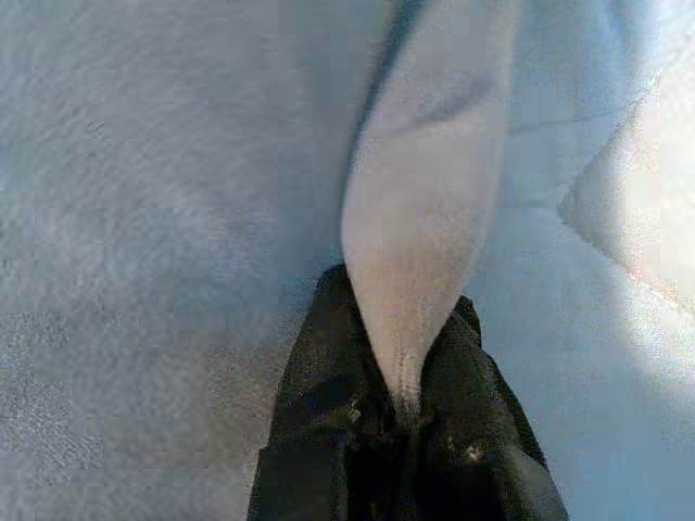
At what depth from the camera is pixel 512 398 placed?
0.210 ft

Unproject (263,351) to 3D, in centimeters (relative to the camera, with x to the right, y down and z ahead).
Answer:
(-1.5, 1.7, 8.0)

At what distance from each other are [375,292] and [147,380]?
0.134 ft

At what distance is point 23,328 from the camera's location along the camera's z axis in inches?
2.82

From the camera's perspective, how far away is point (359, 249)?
0.244 feet

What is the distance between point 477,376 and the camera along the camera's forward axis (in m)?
0.064

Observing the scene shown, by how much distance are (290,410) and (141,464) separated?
3.1 cm

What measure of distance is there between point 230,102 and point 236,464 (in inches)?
2.37

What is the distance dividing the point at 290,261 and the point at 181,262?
1.9 cm

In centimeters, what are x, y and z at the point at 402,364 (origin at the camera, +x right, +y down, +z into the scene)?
(0.8, 1.6, 6.6)

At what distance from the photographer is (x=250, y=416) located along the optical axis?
0.078 m

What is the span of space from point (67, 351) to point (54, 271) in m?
0.013

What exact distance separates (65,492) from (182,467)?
0.018 m

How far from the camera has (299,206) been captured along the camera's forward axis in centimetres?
8.1

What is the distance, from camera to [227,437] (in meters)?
0.077

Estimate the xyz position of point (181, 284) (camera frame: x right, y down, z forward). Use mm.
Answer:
(-28, 5, 76)

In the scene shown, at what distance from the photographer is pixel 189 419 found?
7.5cm

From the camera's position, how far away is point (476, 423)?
0.059 meters
